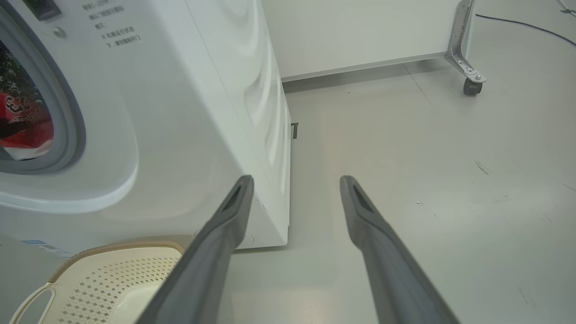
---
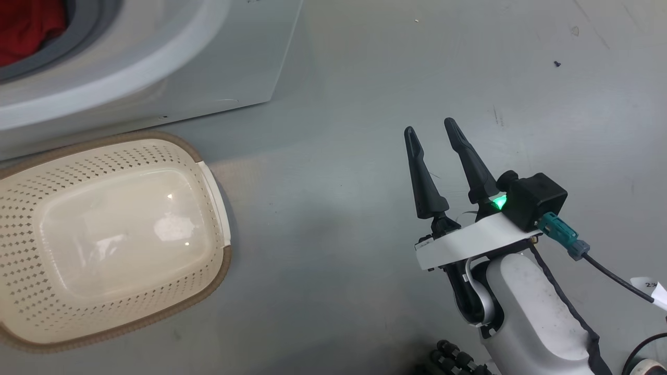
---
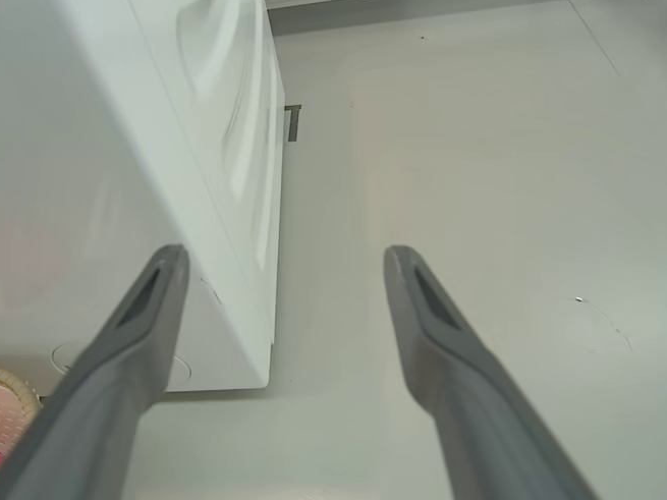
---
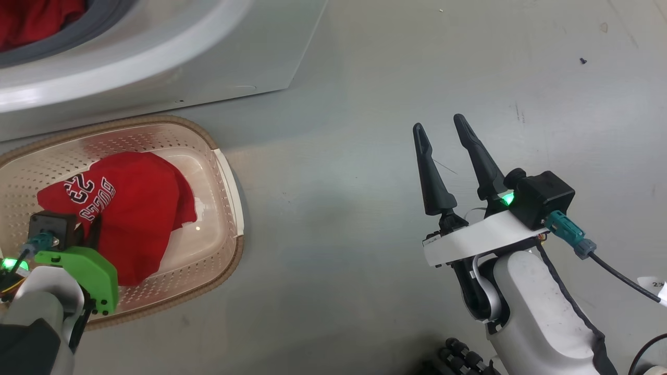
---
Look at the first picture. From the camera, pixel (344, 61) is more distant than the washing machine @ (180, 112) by 21.1 inches.
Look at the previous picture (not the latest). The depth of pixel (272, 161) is 22.3 inches.
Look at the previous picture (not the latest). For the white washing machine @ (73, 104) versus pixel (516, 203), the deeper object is pixel (516, 203).
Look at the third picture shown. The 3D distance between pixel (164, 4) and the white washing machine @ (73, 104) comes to 4.1 inches.
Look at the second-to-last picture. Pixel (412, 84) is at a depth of 28.6 inches.
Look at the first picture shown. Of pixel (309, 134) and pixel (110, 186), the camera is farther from pixel (309, 134).
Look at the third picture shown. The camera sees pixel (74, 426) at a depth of 2.5 inches.
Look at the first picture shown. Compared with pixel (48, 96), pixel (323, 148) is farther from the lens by 17.1 inches.
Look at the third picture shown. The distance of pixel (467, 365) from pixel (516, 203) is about 20.6 inches.
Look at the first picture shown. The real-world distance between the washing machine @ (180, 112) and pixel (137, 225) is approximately 10.5 inches.
